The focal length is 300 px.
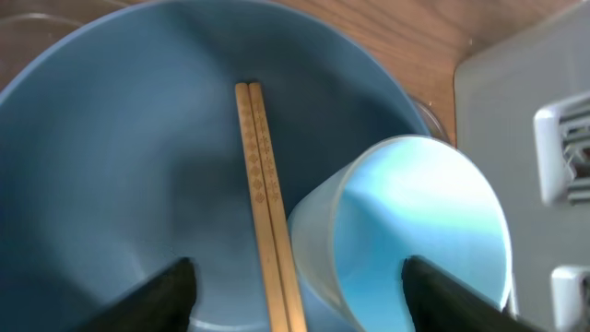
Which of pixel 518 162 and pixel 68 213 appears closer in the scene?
pixel 68 213

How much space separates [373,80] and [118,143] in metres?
0.135

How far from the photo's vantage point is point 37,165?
113 mm

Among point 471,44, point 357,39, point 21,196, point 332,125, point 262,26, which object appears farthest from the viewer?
point 471,44

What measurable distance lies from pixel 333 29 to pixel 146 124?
0.107 metres

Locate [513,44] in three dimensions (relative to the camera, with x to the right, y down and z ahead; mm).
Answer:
(156, -88, 215)

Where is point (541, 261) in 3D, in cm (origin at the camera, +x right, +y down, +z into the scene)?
(14.2, 5.5, 17.2)

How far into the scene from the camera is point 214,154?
16.8cm

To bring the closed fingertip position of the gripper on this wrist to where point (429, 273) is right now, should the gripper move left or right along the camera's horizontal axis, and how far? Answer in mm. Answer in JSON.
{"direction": "right", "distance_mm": 36}

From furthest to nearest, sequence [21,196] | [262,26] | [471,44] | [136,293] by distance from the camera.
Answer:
[471,44] > [262,26] > [21,196] > [136,293]

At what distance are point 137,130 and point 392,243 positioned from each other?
145 millimetres

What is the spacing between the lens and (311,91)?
0.177 metres

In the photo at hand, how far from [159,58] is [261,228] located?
9.2 centimetres

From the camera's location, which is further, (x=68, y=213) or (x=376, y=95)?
(x=376, y=95)

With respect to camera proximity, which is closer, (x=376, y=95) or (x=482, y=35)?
(x=376, y=95)

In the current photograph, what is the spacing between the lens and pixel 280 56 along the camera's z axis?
0.164m

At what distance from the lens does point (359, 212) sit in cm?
18.0

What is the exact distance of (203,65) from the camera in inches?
6.09

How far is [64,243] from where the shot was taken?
12.6 centimetres

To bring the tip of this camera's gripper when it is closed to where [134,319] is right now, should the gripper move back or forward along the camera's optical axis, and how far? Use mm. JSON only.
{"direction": "back", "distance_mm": 35}

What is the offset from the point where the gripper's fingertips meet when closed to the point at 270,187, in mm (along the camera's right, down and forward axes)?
(-12, -23, 54)

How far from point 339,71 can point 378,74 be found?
2.1 cm

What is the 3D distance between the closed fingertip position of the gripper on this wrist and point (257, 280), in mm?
76

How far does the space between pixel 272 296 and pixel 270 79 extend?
0.115 metres

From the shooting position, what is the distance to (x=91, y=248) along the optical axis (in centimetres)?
13.5

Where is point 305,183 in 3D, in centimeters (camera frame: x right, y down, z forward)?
(0.5, 1.0, 18.4)

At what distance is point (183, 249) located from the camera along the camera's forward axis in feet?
0.505
